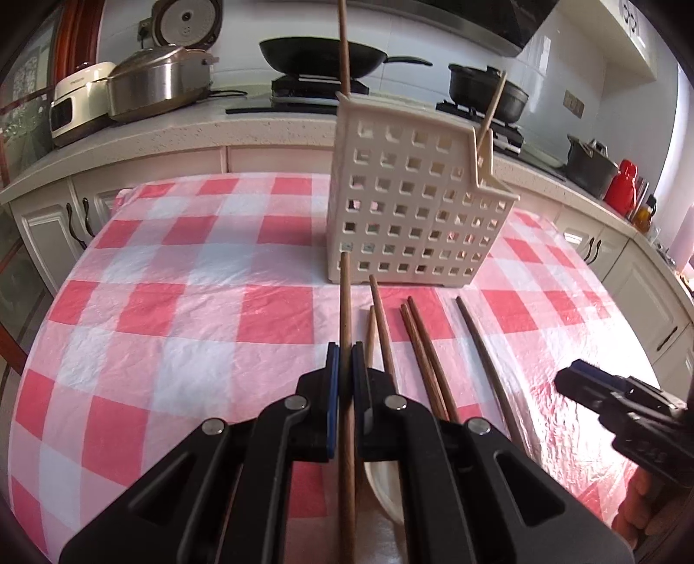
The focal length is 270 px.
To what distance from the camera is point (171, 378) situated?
0.145 metres

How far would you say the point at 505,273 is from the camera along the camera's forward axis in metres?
0.287

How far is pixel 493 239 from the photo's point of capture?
207 mm

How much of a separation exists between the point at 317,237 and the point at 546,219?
55.0 cm

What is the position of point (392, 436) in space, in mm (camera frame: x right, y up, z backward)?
(14, -45, -70)

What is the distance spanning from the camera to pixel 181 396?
13.8cm

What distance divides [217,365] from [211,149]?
344 millimetres

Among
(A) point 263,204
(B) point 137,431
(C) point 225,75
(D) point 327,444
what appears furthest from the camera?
(C) point 225,75

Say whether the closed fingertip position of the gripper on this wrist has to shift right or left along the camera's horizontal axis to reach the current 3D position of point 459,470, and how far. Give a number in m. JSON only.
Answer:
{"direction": "right", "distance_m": 0.034}

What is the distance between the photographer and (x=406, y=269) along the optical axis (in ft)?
0.740

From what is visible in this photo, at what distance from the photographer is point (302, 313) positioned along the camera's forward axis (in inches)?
7.98

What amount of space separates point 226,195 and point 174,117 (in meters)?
0.279

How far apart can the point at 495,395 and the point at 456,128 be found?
19.0 centimetres

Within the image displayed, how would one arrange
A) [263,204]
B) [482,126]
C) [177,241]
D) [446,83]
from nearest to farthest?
[482,126] → [177,241] → [263,204] → [446,83]

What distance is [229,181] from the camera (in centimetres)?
35.6

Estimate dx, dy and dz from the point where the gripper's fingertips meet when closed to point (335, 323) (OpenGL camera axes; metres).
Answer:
(-0.008, 0.006, -0.070)

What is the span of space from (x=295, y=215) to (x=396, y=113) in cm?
19.6

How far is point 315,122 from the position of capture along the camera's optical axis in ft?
1.076

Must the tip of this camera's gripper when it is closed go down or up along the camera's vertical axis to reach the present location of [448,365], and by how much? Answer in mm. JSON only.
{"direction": "down", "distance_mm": 26}

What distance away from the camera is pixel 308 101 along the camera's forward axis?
472 mm

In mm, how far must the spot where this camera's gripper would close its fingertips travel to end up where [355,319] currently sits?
76

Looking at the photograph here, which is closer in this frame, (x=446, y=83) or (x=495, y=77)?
(x=495, y=77)

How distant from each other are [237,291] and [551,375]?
0.292 metres

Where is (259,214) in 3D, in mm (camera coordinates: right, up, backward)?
(-102, 83, -297)

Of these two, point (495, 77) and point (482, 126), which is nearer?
point (482, 126)

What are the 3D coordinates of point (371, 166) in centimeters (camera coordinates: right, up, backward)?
(1.6, 7.5, -15.7)

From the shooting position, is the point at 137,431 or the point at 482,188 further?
the point at 482,188
